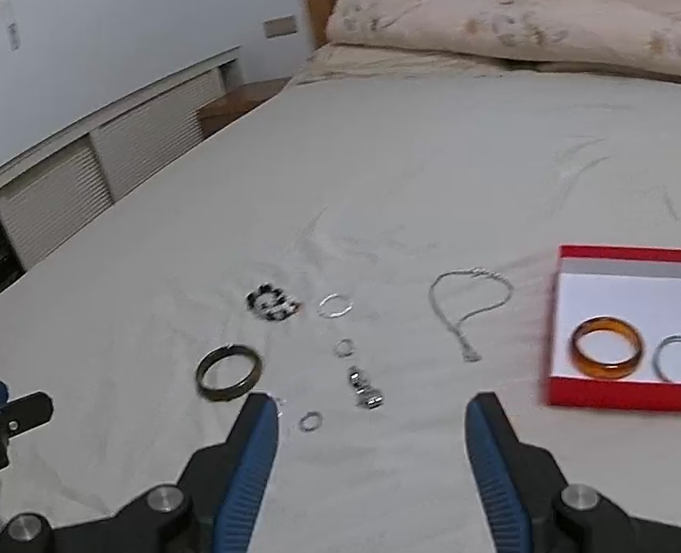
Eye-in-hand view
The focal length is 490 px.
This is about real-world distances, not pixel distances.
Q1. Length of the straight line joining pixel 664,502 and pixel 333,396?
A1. 305 millimeters.

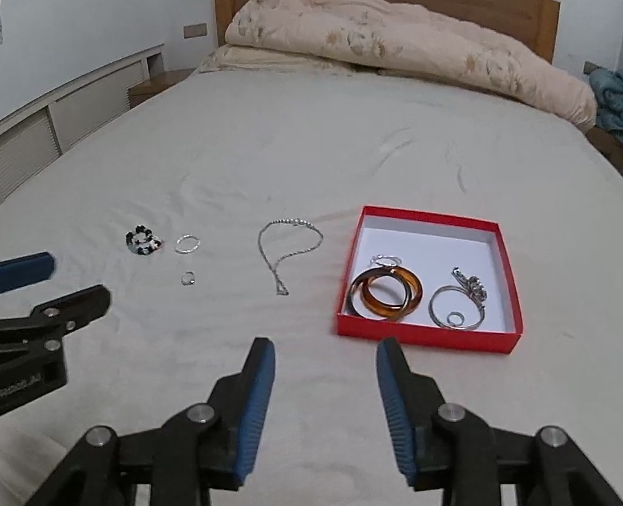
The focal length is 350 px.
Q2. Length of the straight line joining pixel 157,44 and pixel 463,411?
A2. 2430 millimeters.

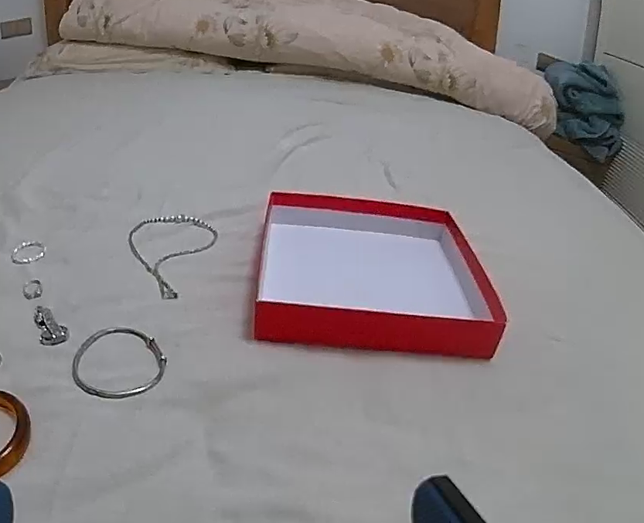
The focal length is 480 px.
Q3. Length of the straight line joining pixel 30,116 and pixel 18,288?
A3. 760 millimeters.

